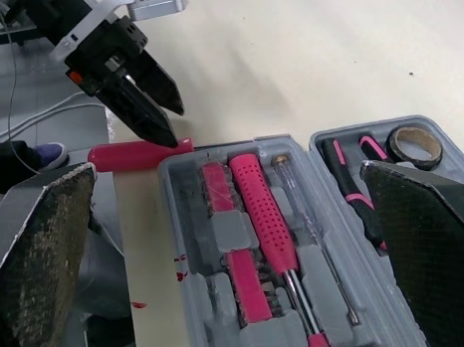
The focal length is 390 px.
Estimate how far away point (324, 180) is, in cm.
29.4
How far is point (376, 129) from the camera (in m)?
0.33
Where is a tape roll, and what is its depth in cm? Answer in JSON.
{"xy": [402, 135], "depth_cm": 32.2}
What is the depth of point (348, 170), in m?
0.31
